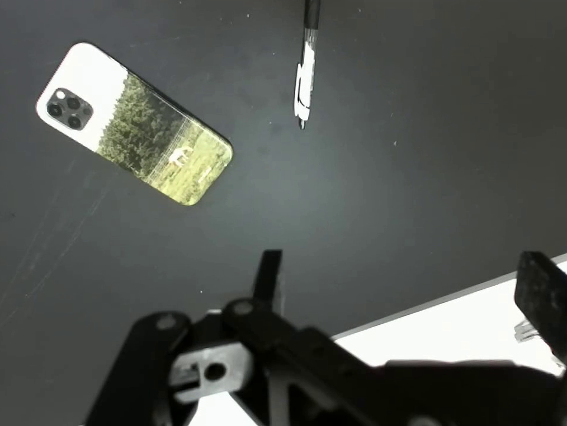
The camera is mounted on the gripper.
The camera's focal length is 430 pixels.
**Question:** Give me the depth of pixel (273, 220).
A. 45.1 cm
B. 22.9 cm
**Answer:** A. 45.1 cm

**Question:** Give me the depth of pixel (458, 367).
A. 16.7 cm
B. 9.2 cm
**Answer:** B. 9.2 cm

**Question:** Give me the depth of pixel (210, 71).
A. 37.7 cm
B. 22.7 cm
**Answer:** A. 37.7 cm

